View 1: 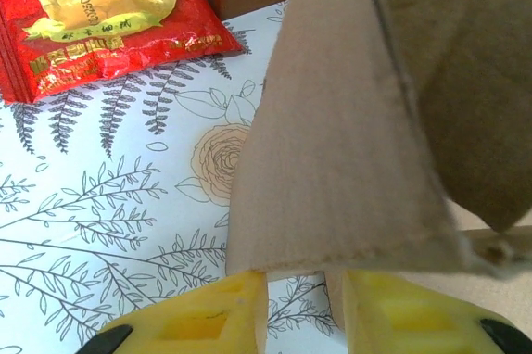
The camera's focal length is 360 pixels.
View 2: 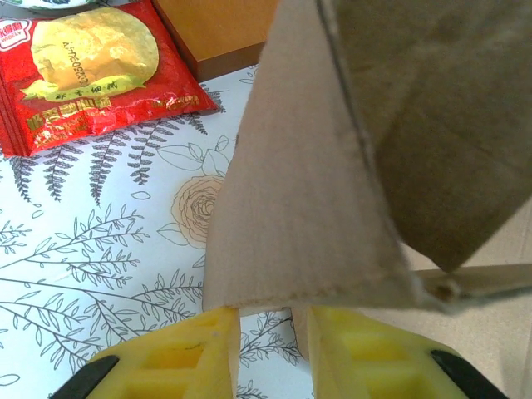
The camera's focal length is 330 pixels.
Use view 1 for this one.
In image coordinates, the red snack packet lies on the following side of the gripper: left.
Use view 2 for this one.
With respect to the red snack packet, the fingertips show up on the right side of the frame.
